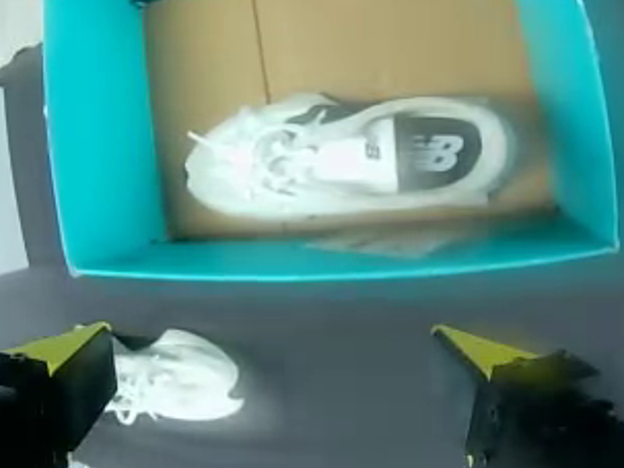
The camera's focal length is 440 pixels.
how wide would u say the white shoe at pixel (x=305, y=155) is
Answer:
My estimate is 78 millimetres.
depth from camera for the white shoe at pixel (x=305, y=155)
Answer:
The depth is 327 millimetres.
